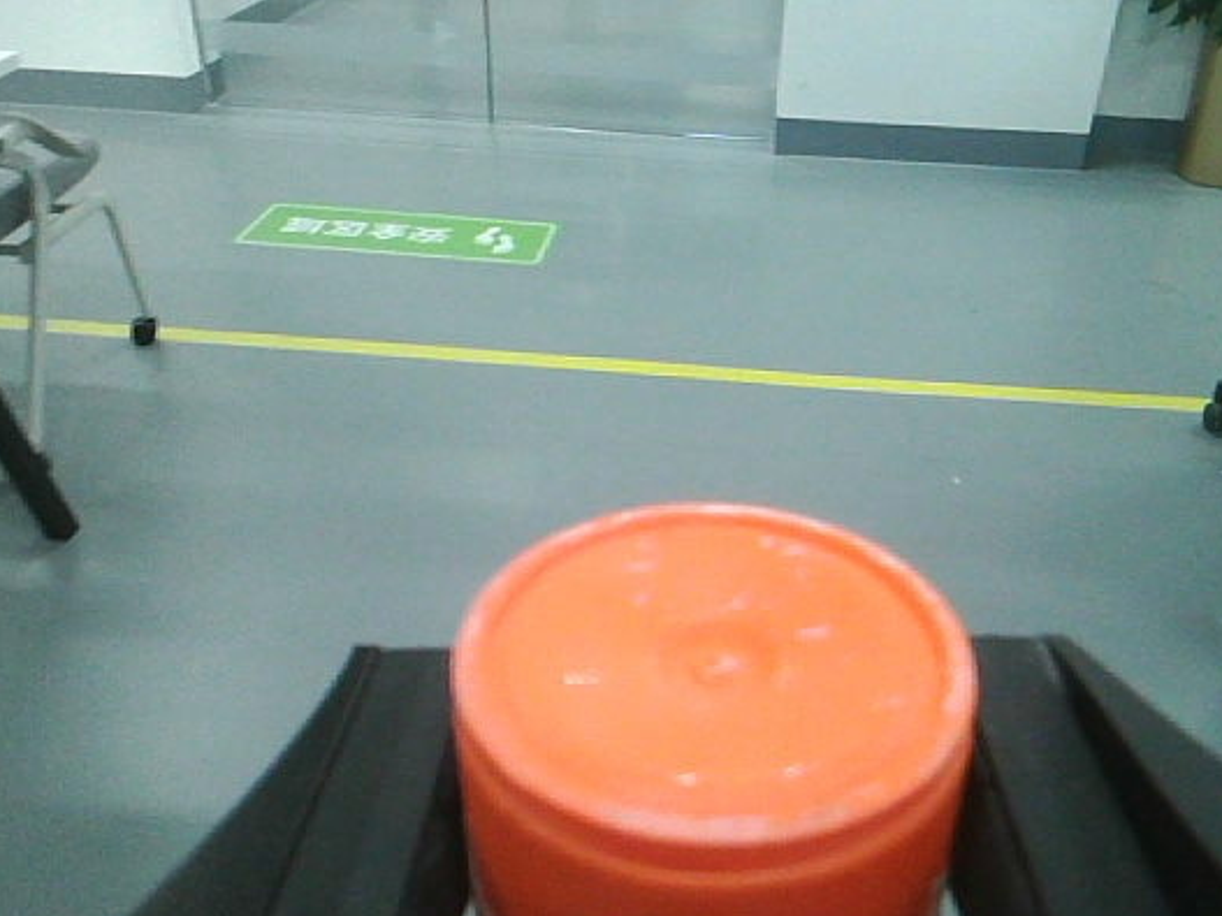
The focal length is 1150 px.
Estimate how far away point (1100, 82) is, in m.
3.45
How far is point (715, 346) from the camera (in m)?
2.46
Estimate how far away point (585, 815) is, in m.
0.08
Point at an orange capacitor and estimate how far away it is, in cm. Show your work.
Location: (715, 701)
Edge pixels: (457, 751), (972, 751)
Apparent size = 972 - 457 = 515 px
Real size ≈ 4.3 cm
Distance = focal length × real size / apparent size = 1150 × 4.3 / 515 = 9.6 cm
